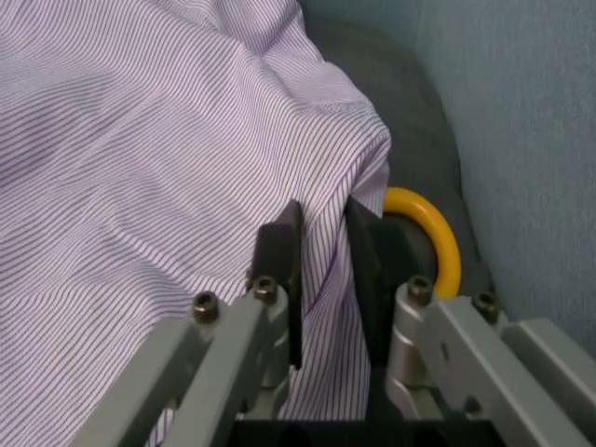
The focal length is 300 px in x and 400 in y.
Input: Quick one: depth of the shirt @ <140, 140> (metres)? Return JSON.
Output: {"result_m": 0.212}
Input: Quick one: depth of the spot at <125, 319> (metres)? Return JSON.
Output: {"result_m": 0.150}
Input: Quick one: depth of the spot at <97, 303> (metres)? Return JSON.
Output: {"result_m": 0.155}
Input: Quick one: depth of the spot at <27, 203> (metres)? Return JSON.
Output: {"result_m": 0.197}
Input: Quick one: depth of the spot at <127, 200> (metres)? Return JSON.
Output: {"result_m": 0.191}
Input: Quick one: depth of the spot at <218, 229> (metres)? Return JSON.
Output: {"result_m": 0.178}
